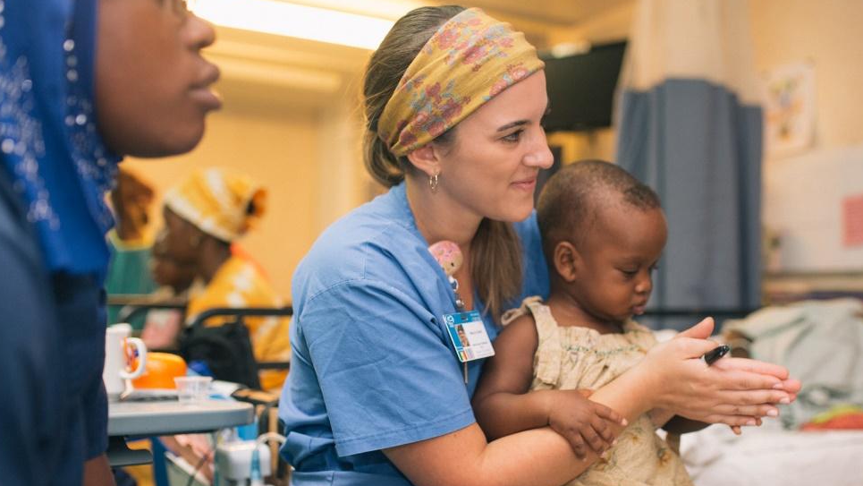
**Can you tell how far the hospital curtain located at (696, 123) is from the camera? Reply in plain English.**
The depth of the hospital curtain located at (696, 123) is 373 centimeters.

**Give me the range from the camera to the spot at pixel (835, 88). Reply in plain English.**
The spot at pixel (835, 88) has a depth from the camera of 417 centimeters.

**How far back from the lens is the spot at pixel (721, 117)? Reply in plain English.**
The z-distance from the camera to the spot at pixel (721, 117) is 382 centimeters.

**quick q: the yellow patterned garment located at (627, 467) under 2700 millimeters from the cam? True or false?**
true

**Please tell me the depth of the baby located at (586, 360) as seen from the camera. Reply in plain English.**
In this image, the depth of the baby located at (586, 360) is roughly 178 centimeters.

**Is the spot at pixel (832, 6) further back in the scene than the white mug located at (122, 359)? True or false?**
true

